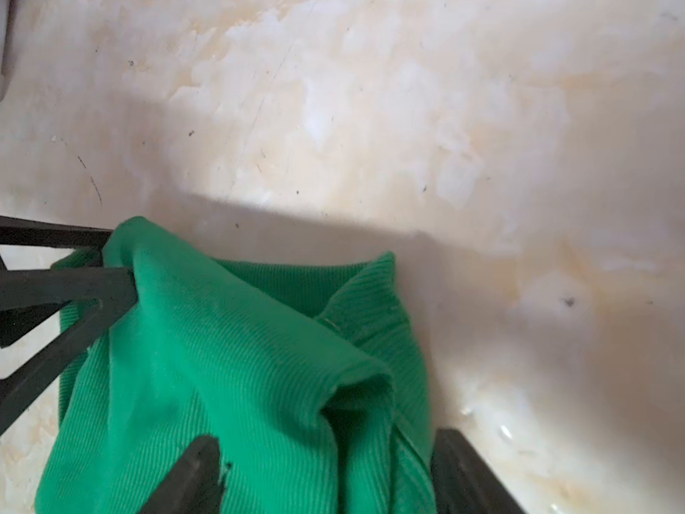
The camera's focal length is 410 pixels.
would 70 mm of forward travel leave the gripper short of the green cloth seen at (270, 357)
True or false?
false
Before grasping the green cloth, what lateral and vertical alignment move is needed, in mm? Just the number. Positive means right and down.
(-14, -4)
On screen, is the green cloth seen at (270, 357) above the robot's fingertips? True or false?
true
